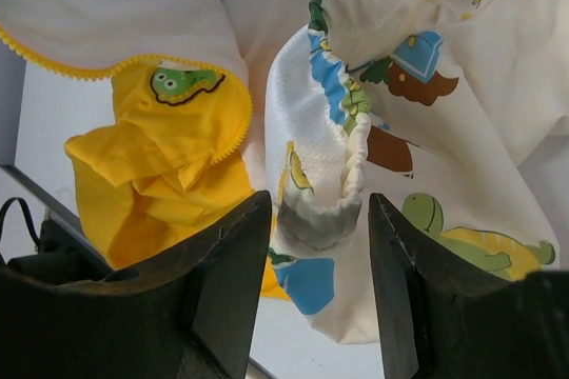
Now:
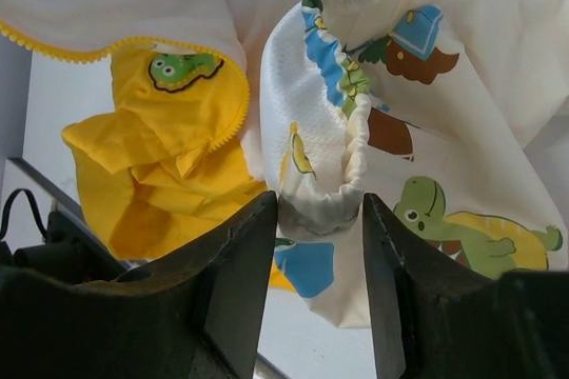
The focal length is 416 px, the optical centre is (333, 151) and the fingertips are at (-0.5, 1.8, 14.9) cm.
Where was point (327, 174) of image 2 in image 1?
[326, 190]
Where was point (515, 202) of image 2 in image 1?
[510, 218]
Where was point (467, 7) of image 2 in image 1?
[465, 33]
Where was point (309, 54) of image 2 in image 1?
[313, 74]
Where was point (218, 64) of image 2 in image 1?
[219, 78]
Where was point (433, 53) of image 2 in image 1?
[434, 76]
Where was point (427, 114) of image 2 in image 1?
[427, 133]
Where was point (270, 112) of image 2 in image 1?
[274, 129]
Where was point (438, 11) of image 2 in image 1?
[439, 36]
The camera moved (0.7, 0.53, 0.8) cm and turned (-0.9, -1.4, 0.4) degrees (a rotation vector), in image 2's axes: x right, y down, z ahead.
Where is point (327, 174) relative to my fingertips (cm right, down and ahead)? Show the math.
Match in image 1: (326, 190)
Lens distortion: small
Without the rotation = (326, 190) rotated by (0.9, 1.4, -0.4) degrees = (336, 183)
Shift in x = 336 - 327 = 9 px, too small to triangulate
Depth by eye ≈ 13.7 cm
Right of the camera = (x - centre x) * depth / focal length = (327 - 333) * 13.7 / 416 = -0.2 cm
Down from the camera = (y - centre y) * depth / focal length = (174 - 151) * 13.7 / 416 = 0.8 cm
From the fingertips = (right, down, depth) - fingertips = (-0.2, 0.8, 13.7) - (-0.5, 1.8, 14.9) = (0.3, -1.0, -1.2) cm
Between the fingers? maybe
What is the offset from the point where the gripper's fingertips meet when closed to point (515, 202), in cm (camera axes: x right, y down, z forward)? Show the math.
Match in image 1: (510, 218)
Lens distortion: small
Without the rotation = (510, 218) rotated by (0.9, 1.4, -0.4) degrees = (522, 211)
Shift in y = 211 - 202 = 9 px, too small to triangulate
Depth by eye ≈ 18.7 cm
Right of the camera = (x - centre x) * depth / focal length = (515 - 333) * 18.7 / 416 = 8.2 cm
Down from the camera = (y - centre y) * depth / focal length = (202 - 151) * 18.7 / 416 = 2.3 cm
From the fingertips = (right, down, depth) - fingertips = (8.2, 2.3, 18.7) - (-0.5, 1.8, 14.9) = (8.7, 0.5, 3.8) cm
Between the fingers? no
